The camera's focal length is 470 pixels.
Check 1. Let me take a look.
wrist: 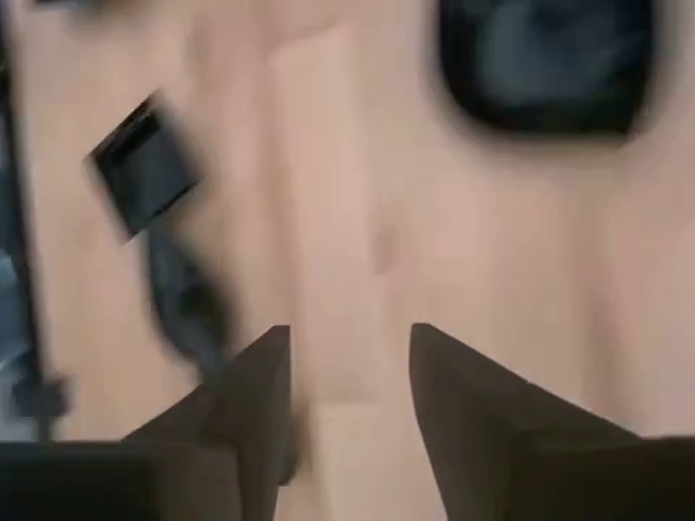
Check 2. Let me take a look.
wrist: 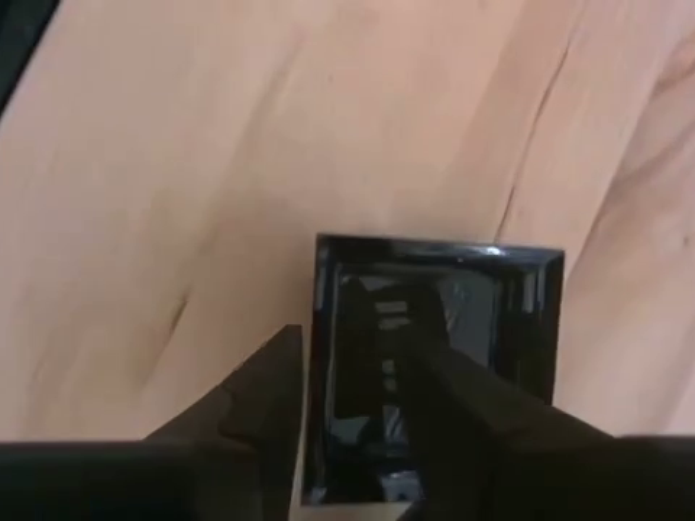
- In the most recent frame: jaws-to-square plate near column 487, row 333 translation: Right: 1.3 inches / up: 0.0 inches / forward: 0.2 inches
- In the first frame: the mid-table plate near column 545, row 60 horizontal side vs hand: Right
